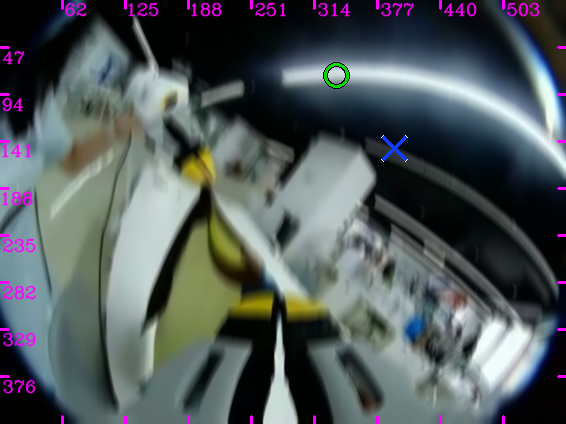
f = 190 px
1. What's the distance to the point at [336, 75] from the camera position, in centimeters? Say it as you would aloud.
one hundred fifty-two centimetres
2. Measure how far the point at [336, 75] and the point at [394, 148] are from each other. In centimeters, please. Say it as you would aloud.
one hundred sixty-five centimetres
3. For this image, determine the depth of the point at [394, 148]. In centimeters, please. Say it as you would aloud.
two hundred fifty centimetres
